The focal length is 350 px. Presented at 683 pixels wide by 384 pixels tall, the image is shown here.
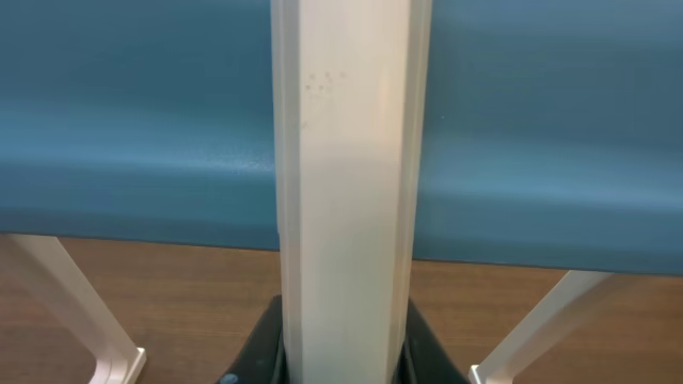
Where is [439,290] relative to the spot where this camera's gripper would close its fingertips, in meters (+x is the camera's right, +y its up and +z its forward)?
(0.109, -0.075, 0.280)

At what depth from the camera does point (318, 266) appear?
6.3 cm

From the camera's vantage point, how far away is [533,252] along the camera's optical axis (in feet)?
0.286

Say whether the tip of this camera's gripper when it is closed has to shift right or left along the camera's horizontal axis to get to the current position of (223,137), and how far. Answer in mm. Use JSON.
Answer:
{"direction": "left", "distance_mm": 26}

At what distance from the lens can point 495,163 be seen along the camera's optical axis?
0.081m

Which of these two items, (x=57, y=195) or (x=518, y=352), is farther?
(x=518, y=352)

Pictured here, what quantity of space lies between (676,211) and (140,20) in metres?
0.131

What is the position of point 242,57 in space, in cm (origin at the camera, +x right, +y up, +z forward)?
(-2.0, 2.9, 7.4)

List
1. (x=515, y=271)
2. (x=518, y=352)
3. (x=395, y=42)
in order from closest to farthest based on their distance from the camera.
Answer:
(x=395, y=42) < (x=518, y=352) < (x=515, y=271)

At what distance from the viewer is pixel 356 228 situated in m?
0.062

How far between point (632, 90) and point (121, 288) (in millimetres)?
404

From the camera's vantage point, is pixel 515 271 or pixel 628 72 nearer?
pixel 628 72

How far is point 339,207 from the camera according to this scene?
2.39 inches

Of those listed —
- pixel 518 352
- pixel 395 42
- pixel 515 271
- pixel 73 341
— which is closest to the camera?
pixel 395 42

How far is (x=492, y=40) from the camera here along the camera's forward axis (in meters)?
0.072

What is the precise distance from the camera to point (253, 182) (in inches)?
3.16

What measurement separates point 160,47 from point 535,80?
0.264 feet

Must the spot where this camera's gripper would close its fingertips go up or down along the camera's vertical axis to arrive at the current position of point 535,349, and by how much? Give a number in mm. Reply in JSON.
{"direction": "down", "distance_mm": 65}

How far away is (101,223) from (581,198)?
115 millimetres

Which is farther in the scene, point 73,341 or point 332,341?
point 73,341

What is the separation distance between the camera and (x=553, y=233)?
86 millimetres

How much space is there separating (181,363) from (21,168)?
254mm

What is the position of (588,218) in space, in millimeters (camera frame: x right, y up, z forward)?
(61, -6, 85)

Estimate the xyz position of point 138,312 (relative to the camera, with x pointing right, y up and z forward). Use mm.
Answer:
(-186, -109, 321)

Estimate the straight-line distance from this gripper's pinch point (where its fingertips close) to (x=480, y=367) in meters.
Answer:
0.225

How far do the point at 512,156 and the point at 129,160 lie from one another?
88 millimetres

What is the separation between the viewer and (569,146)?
0.080m
